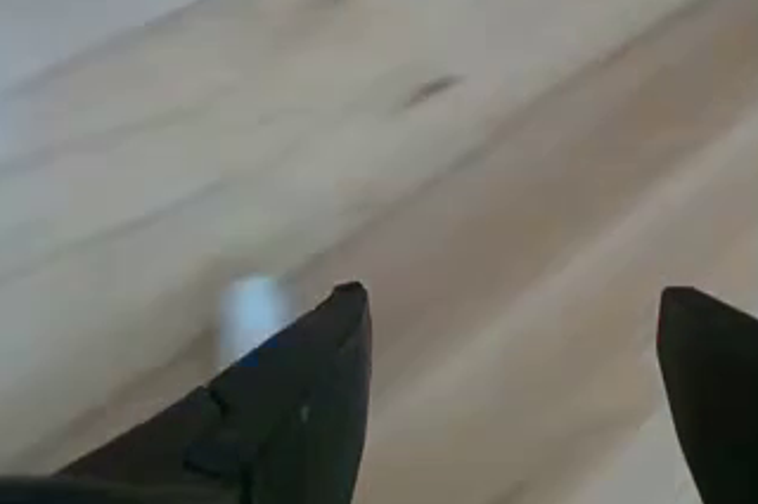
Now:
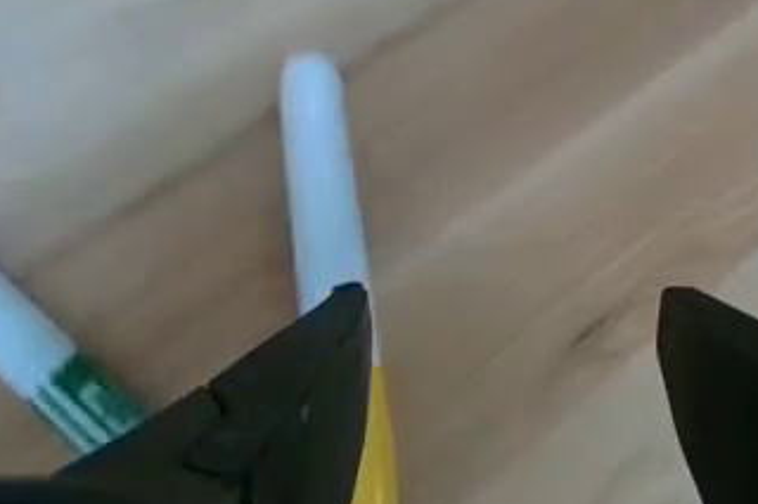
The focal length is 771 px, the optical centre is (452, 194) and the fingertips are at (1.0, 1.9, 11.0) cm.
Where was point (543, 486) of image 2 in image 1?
out of view
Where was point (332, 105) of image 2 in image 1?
[271, 309]
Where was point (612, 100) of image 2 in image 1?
[522, 292]
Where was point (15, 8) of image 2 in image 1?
out of view
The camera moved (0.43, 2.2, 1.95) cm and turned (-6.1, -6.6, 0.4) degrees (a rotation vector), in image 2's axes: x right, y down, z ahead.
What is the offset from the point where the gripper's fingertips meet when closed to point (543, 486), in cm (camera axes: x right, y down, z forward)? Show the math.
Match in image 1: out of view, so can't triangulate
Depth by eye ≈ 14.4 cm
Right of the camera = (x - centre x) × depth / focal length = (543 - 452) × 14.4 / 771 = 1.7 cm
Down from the camera = (y - centre y) × depth / focal length = (486 - 194) × 14.4 / 771 = 5.5 cm
Offset = (right, down, depth) - fingertips = (1.7, 5.5, 14.4) - (1.0, 1.9, 11.0) = (0.7, 3.6, 3.4) cm
If I closed now, would that point be between the fingertips? no
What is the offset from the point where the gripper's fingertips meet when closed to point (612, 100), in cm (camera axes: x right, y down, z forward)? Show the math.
Match in image 1: (522, 292)
Lens distortion: small
Without the rotation = (522, 292) rotated by (6.1, 6.6, -0.4) degrees = (612, 209)
Parallax in y = 209 - 100 = 109 px
Pixels from centre = 209 - 194 = 15 px
Depth = (focal length × move down - pixels from centre × move ahead) / parallax = (771 × 2.2 - 15 × 1.95) / 109 = (1696.2 - 29.25) / 109 = 1666.95 / 109 = 15.3 cm
Right of the camera = (x - centre x) × depth / focal length = (612 - 452) × 15.3 / 771 = 3.2 cm
Down from the camera = (y - centre y) × depth / focal length = (100 - 194) × 15.3 / 771 = -1.9 cm
Offset = (right, down, depth) - fingertips = (3.2, -1.9, 15.3) - (1.0, 1.9, 11.0) = (2.2, -3.8, 4.3) cm
If I closed now, would that point be between the fingertips? no
